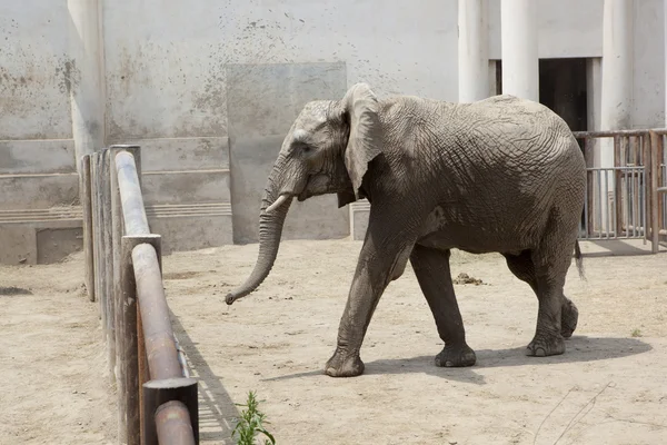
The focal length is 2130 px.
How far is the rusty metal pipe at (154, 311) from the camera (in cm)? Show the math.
Edges: (141, 243), (167, 378)
Actual span ≈ 31.1 cm
Span in the image = √((167 − 141)² + (378 − 243)²) = 137 px
Distance = focal length × actual span ÷ span in the image = 2130 × 31.1 ÷ 137 = 483.5 cm
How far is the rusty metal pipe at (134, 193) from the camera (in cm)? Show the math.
Edges: (120, 150), (137, 235)
Actual span ≈ 34.4 cm
Span in the image = √((137 − 120)² + (235 − 150)²) = 87 px
Distance = focal length × actual span ÷ span in the image = 2130 × 34.4 ÷ 87 = 842.2 cm
